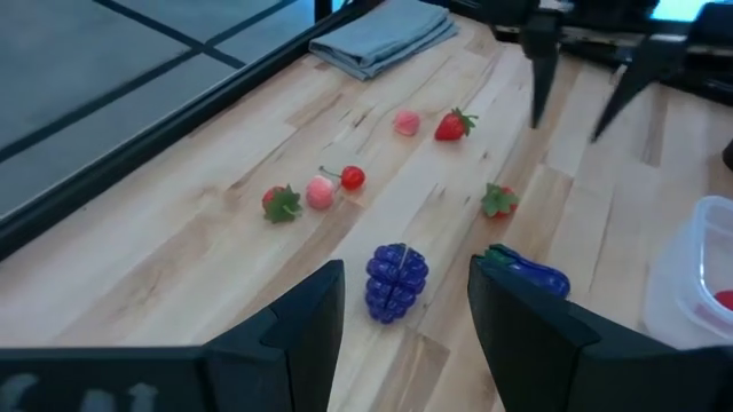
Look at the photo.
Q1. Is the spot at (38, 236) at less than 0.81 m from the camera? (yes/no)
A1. yes

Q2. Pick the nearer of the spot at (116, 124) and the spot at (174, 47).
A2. the spot at (116, 124)

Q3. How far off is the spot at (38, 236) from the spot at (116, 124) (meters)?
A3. 1.59 m

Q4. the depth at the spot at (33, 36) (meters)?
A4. 2.00 m

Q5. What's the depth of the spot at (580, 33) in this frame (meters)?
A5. 0.30 m

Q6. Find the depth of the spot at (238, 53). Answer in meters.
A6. 2.05 m

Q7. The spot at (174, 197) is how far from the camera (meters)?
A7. 0.37 m

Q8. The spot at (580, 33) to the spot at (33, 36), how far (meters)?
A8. 2.74 m

